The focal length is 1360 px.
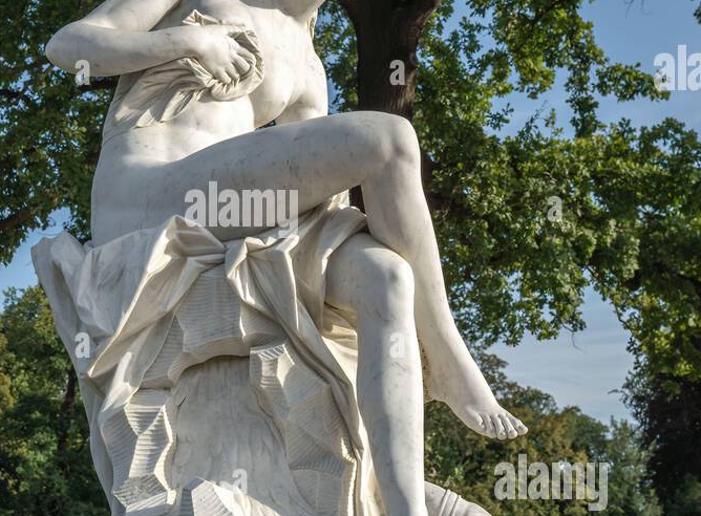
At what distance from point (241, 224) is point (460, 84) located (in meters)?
10.0

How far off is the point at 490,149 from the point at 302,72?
7.88 m

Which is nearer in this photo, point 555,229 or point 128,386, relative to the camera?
point 128,386

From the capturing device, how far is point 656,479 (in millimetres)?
23966

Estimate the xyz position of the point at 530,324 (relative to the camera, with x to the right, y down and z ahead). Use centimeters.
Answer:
(171, 64, 1311)

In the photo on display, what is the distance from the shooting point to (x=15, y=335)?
28.2m

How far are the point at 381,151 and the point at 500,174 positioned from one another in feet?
27.8

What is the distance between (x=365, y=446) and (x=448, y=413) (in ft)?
35.3

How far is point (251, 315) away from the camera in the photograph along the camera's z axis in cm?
437

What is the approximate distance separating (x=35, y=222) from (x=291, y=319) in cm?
904

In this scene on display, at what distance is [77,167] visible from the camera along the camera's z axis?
1200cm

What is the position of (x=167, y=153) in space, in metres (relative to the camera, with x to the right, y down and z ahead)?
(-0.66, -0.38, 4.84)

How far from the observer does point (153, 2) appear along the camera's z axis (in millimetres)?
4967

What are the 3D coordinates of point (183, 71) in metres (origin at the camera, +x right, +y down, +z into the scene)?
(-0.61, -0.68, 4.90)

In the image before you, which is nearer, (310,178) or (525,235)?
(310,178)

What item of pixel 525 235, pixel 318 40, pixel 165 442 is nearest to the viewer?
pixel 165 442

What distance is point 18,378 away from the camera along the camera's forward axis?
27475 millimetres

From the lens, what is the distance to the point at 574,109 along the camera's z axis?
15.1 m

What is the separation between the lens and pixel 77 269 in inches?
181

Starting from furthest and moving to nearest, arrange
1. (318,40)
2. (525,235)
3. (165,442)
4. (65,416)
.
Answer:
(65,416)
(318,40)
(525,235)
(165,442)

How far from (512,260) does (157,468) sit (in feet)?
28.0

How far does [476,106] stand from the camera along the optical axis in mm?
14563

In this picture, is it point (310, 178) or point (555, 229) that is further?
point (555, 229)
